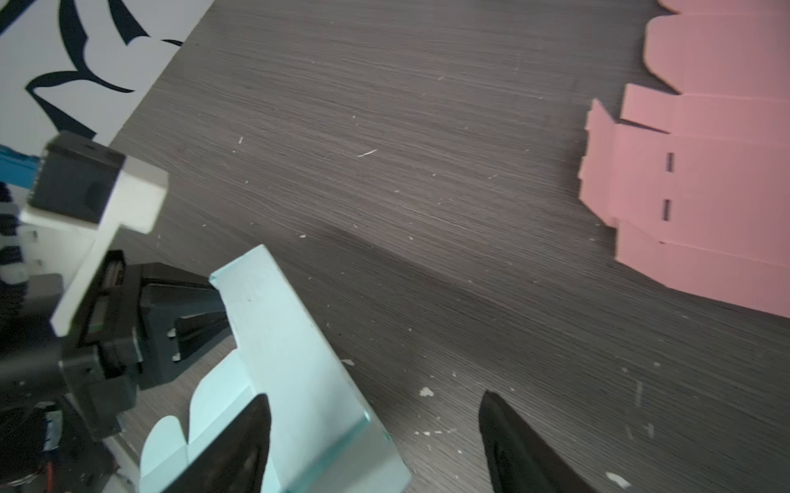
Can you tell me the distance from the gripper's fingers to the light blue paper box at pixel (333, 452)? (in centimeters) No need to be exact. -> 3
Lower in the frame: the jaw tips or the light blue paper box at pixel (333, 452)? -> the light blue paper box at pixel (333, 452)
